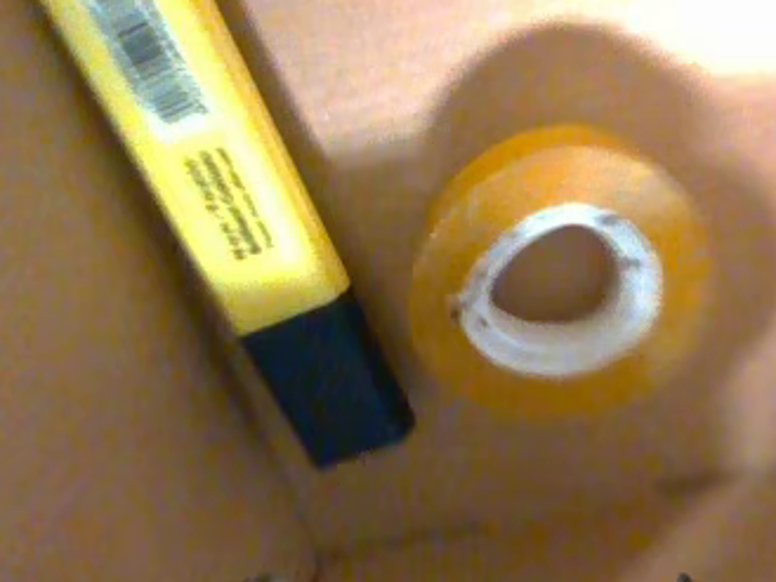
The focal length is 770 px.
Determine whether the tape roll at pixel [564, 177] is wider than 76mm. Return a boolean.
False

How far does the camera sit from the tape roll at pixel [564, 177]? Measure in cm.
14.0

